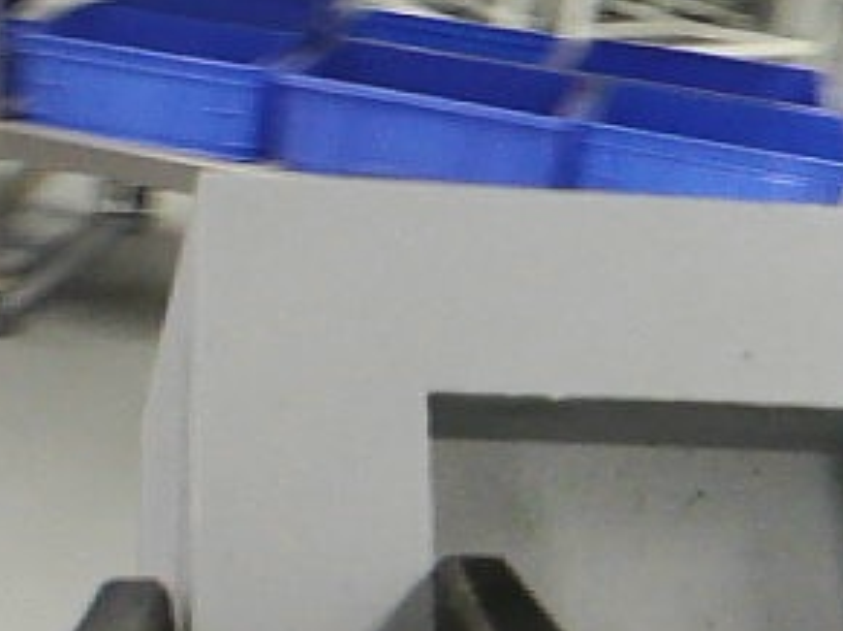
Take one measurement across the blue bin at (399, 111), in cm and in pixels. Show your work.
Physical size ≈ 46.6 cm
Edge pixels: (278, 104), (571, 123)
Size in the image = √((571 − 278)² + (123 − 104)²) = 294 px
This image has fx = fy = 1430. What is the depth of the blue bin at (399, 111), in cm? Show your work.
Depth = focal length × physical size / size in the image = 1430 × 46.6 / 294 = 226.7 cm
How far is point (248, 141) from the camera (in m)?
2.328
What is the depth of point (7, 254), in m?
2.856
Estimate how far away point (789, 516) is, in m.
0.139
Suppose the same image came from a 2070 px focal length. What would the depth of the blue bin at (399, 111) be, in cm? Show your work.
Depth = focal length × physical size / size in the image = 2070 × 46.6 / 294 = 328.1 cm
